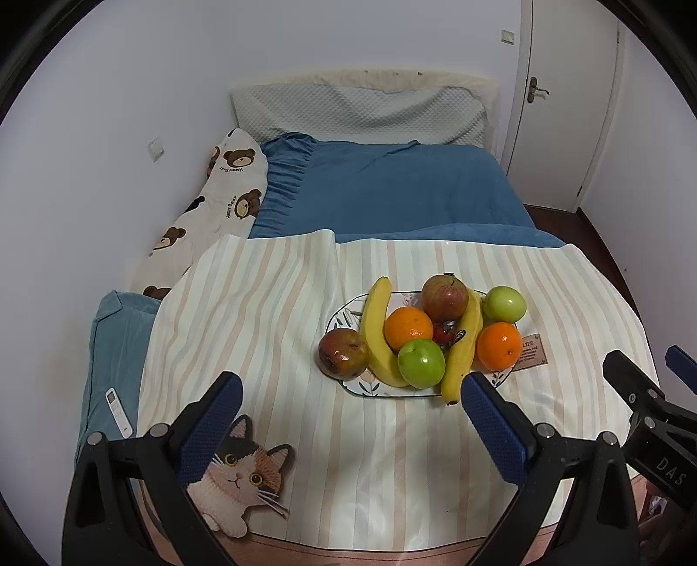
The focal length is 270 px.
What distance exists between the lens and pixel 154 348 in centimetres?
37.2

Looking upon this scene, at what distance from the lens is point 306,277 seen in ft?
1.36

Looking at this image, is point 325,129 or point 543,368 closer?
point 543,368

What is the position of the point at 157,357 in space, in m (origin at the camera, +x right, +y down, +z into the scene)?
(-0.328, 0.107, 0.363)

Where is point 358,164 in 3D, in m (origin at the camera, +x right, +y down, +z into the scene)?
(0.040, -0.619, 1.165)

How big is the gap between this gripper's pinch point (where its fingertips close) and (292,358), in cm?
20.5

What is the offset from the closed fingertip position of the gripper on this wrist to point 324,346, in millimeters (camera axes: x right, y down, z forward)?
(-28, 23, 168)

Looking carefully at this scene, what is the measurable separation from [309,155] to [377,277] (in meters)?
1.11

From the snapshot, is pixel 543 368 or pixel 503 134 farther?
pixel 503 134

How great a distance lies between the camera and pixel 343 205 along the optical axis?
99.9cm

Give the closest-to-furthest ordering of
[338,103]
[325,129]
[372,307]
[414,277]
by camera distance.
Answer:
1. [372,307]
2. [414,277]
3. [338,103]
4. [325,129]

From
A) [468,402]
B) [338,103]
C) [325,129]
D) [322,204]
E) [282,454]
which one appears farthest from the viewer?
[325,129]

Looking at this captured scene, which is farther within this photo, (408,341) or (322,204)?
(322,204)

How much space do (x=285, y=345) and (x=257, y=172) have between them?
1.03 meters

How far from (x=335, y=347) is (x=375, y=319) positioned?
0.08m

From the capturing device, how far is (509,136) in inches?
49.24

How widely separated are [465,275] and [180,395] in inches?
18.28

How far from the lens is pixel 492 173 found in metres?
1.07

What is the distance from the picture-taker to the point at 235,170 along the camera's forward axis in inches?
40.07

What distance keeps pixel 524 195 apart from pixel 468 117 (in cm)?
84.0

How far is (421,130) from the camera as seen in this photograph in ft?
4.11

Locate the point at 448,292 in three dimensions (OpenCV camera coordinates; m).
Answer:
(0.120, -0.003, 0.308)

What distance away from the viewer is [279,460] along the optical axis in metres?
0.25

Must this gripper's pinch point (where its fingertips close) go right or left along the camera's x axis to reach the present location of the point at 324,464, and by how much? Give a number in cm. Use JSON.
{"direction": "left", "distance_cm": 2.8}

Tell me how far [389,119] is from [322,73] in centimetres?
45.4

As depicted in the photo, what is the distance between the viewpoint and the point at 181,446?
59 mm

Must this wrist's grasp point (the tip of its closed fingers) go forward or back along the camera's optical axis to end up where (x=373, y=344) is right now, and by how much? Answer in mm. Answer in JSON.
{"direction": "forward", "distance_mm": 199}
